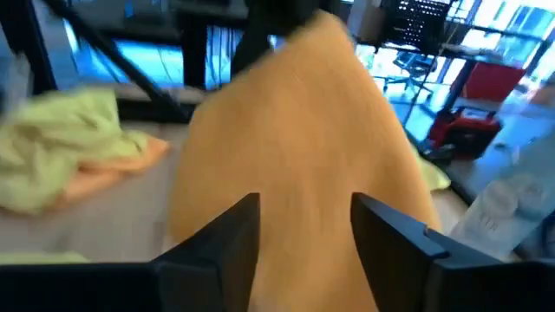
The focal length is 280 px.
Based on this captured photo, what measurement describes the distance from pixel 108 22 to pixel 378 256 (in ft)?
3.338

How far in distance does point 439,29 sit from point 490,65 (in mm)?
1488

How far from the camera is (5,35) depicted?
0.415 metres

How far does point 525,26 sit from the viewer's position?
9.883 feet

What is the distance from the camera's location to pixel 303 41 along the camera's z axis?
6.37 inches

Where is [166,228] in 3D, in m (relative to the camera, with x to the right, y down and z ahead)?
(-0.147, 0.090, 0.354)

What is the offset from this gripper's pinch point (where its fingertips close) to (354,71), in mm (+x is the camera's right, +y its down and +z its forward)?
(31, -68, 53)

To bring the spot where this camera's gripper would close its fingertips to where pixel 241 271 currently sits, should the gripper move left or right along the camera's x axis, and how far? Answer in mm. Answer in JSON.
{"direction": "left", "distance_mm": 21}

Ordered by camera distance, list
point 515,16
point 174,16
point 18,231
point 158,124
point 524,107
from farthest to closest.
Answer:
1. point 524,107
2. point 515,16
3. point 174,16
4. point 158,124
5. point 18,231

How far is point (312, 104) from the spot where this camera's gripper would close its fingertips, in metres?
0.073

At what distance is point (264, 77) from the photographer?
163mm

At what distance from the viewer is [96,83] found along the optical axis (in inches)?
23.96

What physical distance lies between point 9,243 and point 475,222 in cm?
52.3

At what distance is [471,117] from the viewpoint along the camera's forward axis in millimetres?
2330

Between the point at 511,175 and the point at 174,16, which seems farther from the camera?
the point at 174,16

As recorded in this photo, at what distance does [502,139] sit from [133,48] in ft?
11.746

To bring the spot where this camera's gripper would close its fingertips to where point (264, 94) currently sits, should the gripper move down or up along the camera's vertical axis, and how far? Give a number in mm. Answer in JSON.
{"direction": "up", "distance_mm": 54}

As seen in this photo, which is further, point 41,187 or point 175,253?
point 41,187

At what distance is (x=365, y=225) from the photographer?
3.58 inches

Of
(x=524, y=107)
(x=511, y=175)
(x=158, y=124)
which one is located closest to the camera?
(x=511, y=175)

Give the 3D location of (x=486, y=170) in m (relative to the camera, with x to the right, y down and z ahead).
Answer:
(1.799, 0.117, 2.465)

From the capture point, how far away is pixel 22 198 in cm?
32.7

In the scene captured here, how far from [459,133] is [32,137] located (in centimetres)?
273.1

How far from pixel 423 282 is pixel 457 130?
107.90 inches

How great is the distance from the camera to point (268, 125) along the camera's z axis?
0.524 feet

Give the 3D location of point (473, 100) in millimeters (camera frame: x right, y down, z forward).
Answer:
(2312, -681, 3401)

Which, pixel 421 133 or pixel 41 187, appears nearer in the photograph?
pixel 41 187
